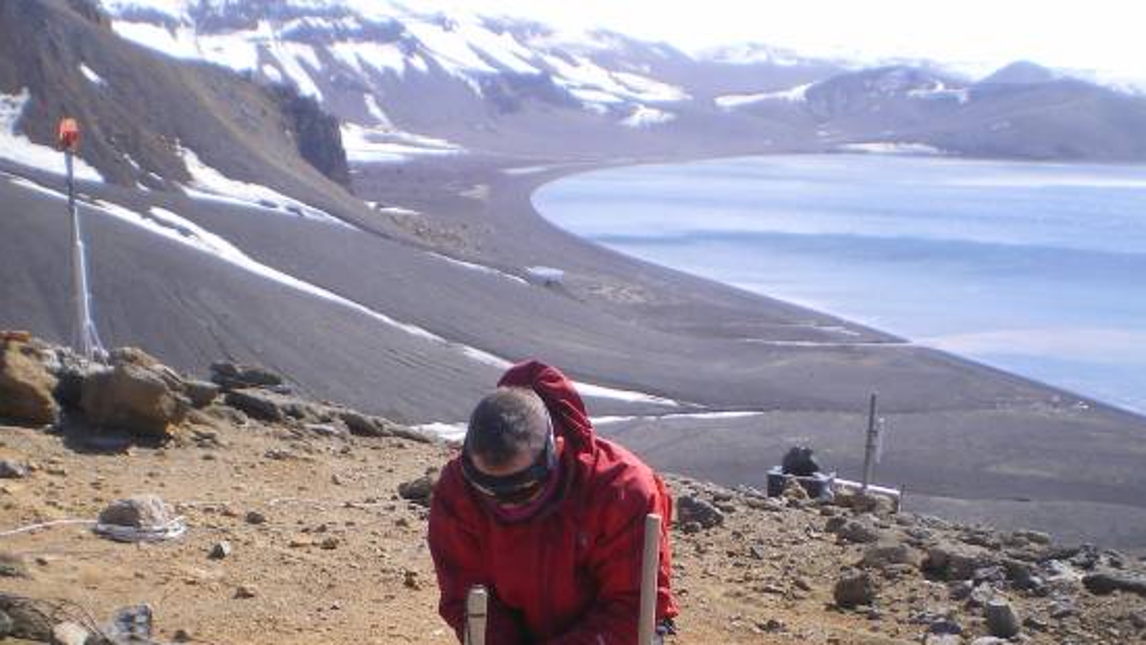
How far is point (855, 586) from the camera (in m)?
6.28
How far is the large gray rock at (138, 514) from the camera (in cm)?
597.3
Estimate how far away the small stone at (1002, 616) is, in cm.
581.6
